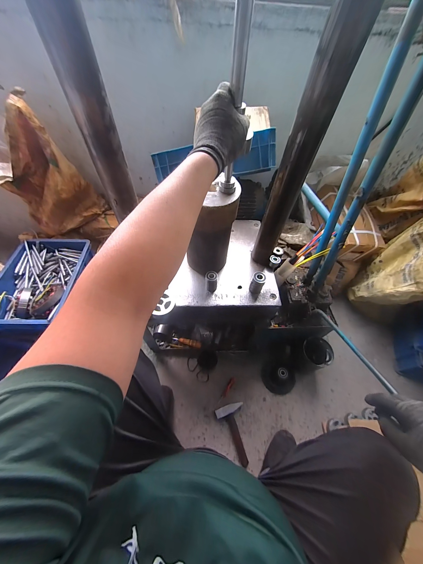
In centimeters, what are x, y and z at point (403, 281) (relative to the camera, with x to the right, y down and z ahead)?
(76.0, -0.2, 79.2)

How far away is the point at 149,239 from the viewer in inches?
8.88

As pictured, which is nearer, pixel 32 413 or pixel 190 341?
pixel 32 413

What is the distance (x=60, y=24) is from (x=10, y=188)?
3.010ft

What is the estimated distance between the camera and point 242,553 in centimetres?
23.6

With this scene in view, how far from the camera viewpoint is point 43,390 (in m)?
0.15

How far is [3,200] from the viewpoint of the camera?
45.82 inches

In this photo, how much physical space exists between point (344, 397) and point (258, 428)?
40.6cm

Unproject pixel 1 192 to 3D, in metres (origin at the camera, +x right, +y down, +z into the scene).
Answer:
(-1.190, -0.504, 1.134)

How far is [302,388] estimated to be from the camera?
879 mm

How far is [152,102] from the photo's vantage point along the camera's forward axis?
0.83 meters

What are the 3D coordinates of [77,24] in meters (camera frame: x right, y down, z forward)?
(-0.181, -0.349, 0.271)

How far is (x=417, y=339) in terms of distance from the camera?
87.2cm

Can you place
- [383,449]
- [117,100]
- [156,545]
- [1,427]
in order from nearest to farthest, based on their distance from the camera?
[1,427] → [156,545] → [383,449] → [117,100]

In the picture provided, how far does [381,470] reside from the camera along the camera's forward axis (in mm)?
367

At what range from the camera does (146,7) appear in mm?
627

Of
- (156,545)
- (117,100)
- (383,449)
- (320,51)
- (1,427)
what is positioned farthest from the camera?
(117,100)

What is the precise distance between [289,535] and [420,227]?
3.484 feet

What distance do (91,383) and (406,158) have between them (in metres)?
1.61

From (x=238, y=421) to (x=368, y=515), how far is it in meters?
0.50

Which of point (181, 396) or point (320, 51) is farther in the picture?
point (181, 396)

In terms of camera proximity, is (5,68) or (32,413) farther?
(5,68)

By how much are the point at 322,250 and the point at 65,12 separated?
71.4cm
